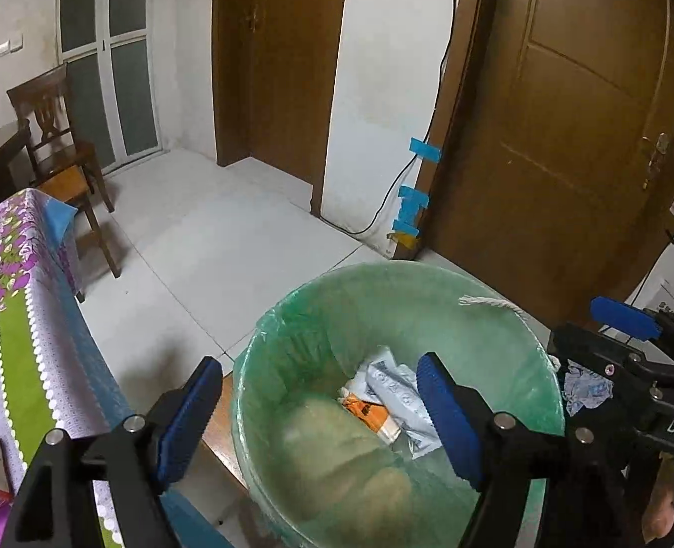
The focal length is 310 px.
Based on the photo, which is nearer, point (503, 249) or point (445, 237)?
point (503, 249)

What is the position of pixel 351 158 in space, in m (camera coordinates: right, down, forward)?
(0.064, -0.481, 1.211)

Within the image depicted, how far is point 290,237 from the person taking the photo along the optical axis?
1.40 meters

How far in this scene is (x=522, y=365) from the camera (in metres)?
0.23

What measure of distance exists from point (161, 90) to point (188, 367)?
6.354 feet

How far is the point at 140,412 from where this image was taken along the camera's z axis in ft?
2.42

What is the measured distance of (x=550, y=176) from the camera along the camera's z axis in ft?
2.93

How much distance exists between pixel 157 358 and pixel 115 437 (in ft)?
3.34

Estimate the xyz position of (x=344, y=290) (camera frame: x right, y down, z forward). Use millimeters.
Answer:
(7, 14, 258)

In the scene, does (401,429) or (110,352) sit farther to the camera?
(110,352)

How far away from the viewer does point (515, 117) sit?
2.858 feet

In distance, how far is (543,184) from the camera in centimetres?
92.9

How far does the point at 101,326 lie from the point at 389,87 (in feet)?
4.57

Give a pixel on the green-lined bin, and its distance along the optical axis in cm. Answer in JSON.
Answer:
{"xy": [268, 333], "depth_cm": 19.9}

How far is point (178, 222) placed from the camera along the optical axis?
1.39 meters

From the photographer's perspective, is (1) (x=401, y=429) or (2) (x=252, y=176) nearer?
(1) (x=401, y=429)

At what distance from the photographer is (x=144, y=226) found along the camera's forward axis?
4.388 ft

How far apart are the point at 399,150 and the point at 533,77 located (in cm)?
60.7
